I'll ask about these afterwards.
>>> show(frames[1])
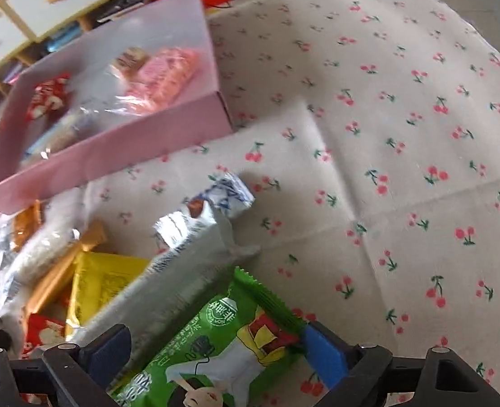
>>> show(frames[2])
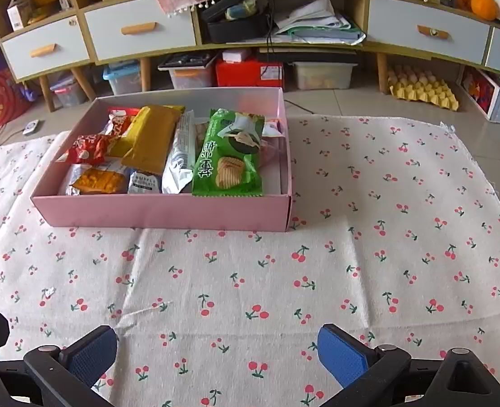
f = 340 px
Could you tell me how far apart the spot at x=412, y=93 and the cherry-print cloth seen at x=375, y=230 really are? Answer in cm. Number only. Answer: 104.2
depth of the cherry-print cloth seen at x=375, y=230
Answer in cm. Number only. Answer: 30.5
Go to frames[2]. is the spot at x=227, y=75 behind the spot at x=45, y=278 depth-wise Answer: yes
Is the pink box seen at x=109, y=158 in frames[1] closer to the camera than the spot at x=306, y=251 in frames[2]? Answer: yes
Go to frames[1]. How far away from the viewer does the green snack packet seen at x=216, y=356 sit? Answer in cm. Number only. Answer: 13.0
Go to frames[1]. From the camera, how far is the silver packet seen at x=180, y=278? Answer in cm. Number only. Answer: 16.7
